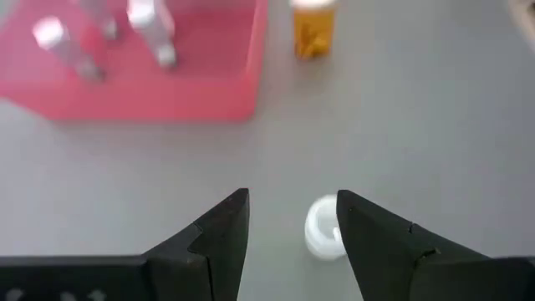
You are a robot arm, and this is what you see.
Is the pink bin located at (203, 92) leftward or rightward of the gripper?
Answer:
left
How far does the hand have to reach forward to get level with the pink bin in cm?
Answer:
12.2
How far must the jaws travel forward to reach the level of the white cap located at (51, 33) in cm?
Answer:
17.3
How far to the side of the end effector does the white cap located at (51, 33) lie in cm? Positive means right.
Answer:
-21.3
